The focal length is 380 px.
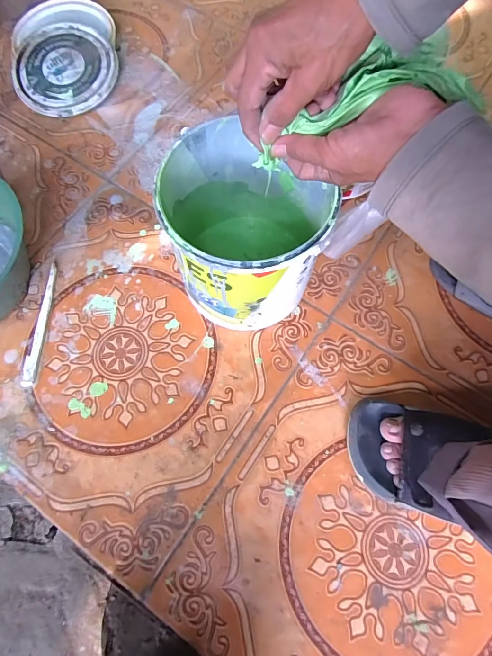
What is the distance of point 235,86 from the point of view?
0.31 metres

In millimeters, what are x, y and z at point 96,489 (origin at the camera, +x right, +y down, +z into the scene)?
(-177, 192, 447)

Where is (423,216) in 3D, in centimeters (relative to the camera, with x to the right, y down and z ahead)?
(12.9, -8.1, 27.9)

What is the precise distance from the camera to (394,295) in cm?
53.0

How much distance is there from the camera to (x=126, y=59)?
689 mm

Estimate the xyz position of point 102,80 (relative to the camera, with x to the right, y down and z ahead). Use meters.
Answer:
(-0.242, -0.417, 0.632)

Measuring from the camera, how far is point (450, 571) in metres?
0.42

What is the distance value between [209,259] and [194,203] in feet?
0.64

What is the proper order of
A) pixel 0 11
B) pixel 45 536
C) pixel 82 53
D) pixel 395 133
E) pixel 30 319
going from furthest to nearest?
pixel 0 11
pixel 82 53
pixel 30 319
pixel 45 536
pixel 395 133

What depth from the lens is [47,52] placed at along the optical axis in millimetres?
650

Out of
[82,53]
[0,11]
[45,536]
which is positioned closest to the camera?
[45,536]

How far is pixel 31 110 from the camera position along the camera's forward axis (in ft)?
2.09

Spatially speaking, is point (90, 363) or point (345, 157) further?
point (90, 363)

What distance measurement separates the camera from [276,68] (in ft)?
0.89

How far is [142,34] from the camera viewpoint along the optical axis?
71.1 cm

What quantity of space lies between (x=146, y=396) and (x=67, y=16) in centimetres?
70.4

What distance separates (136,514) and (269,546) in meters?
0.16

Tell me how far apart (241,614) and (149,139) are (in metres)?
0.67

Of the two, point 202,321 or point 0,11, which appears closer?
point 202,321

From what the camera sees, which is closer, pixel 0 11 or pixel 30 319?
pixel 30 319

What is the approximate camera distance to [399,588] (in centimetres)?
41.5

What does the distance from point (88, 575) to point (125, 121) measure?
668 millimetres

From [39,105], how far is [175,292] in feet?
1.39
